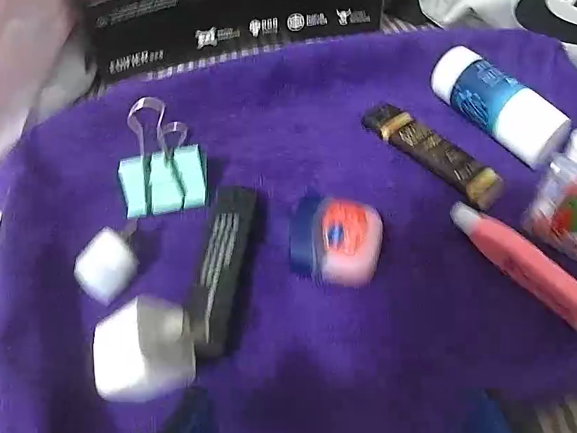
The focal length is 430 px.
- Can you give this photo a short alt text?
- Assorted small items, including a mint-green binder clip and a pink pen-like tube, spread out on a purple cloth.
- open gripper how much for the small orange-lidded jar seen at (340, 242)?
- 3.6 centimetres
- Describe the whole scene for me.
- Several small items are scattered over a purple cloth, including a mint-green binder clip, white blocky objects, a black bar-shaped item, a small pink jar with a blue lid, a black and gold stick, a pink pen-like tube and a white bottle with a blue label. A black box with white printing sits behind them. The picture is somewhat blurry.
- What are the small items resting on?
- They are resting on a purple cloth.
